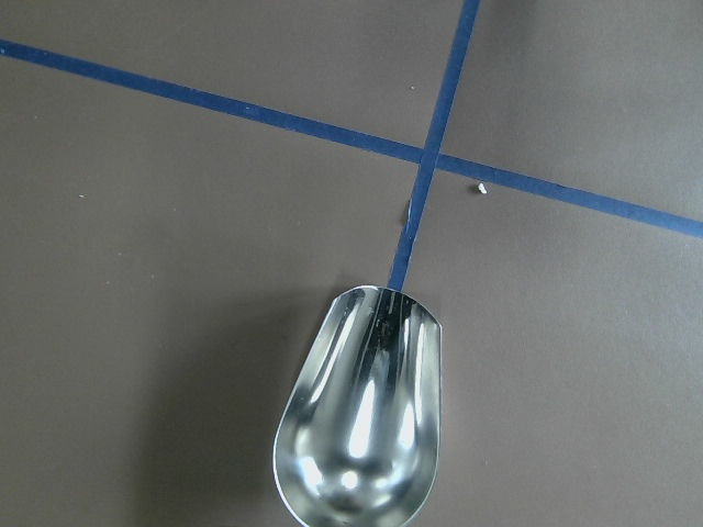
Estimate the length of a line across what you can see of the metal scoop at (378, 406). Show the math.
Actual size ≈ 9.8 cm
Endpoints: (286, 406), (439, 406)
Size in pixels = 439 - 286 = 153 px
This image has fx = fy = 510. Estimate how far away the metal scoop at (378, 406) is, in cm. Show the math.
Depth = focal length * actual size / size in pixels = 510 * 9.8 / 153 = 32.7 cm
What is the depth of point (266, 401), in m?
0.34
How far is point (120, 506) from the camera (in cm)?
34.0
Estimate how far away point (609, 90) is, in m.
0.34
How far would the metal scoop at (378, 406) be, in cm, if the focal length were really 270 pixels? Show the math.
Depth = focal length * actual size / size in pixels = 270 * 9.8 / 153 = 17.3 cm
